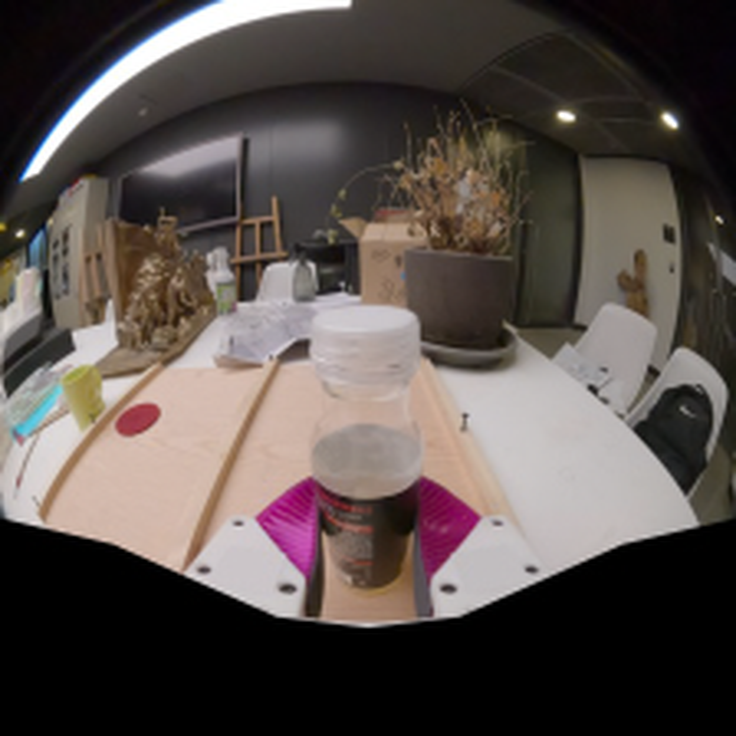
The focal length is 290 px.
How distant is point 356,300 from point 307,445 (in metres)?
0.752

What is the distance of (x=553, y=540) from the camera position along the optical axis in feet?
0.588

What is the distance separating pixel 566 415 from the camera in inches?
13.94

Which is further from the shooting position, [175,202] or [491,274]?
[175,202]

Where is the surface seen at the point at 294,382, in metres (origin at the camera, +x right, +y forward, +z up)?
(-0.122, 0.451, -0.026)

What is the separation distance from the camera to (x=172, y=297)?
1.995 feet

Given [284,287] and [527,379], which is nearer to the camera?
[527,379]

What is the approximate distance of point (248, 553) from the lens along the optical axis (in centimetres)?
7.4

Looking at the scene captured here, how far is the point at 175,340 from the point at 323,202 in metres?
2.127

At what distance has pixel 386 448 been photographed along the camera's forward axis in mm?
96

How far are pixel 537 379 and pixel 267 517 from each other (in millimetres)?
502

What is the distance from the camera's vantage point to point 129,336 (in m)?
0.511

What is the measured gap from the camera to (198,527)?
18.5cm

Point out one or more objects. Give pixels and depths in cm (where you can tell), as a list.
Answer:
- white chair (616,353)
- large dark pot (461,294): 46.9 cm
- desk (165,461): 26.6 cm
- clear bottle (366,445)
- long ceiling light (139,57)

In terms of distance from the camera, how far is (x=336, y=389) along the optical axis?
0.300 feet

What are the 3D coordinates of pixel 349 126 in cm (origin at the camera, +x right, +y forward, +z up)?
(-18.2, 191.5, 219.5)

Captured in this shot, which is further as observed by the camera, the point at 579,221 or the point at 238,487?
the point at 579,221

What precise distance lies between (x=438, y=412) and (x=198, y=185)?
108.25 inches
